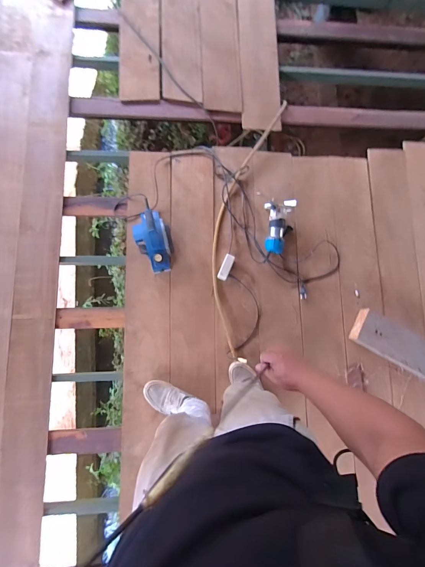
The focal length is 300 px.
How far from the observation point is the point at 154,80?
4.490 ft

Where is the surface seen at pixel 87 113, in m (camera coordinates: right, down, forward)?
(-0.574, -0.779, 1.378)

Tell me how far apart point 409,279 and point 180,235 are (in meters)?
1.043

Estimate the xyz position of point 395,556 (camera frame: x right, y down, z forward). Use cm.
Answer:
(11.0, 16.5, 18.1)

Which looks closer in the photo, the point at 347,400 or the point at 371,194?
the point at 347,400

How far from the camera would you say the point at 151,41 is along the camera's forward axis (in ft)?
4.547

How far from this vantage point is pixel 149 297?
125.5cm

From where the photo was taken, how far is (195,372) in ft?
3.991

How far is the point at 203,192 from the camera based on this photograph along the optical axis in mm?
1333

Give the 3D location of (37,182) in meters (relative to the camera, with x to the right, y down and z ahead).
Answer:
(-0.743, -0.427, 1.274)

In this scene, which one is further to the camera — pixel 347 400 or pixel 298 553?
pixel 347 400

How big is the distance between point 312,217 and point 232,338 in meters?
0.645

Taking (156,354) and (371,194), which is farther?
(371,194)

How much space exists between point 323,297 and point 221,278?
17.81 inches

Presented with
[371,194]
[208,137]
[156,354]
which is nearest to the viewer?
[156,354]

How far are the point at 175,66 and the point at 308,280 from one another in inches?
45.38

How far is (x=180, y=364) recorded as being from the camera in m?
1.219

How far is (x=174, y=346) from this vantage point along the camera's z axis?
122.6 centimetres

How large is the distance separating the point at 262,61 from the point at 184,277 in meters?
1.081

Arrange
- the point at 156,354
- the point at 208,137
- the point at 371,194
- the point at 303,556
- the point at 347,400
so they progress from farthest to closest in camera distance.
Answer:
the point at 208,137 → the point at 371,194 → the point at 156,354 → the point at 347,400 → the point at 303,556

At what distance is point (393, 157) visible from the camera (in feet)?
4.543

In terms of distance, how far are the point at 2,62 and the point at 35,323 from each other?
1.144 meters

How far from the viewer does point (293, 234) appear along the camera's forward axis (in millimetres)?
1326
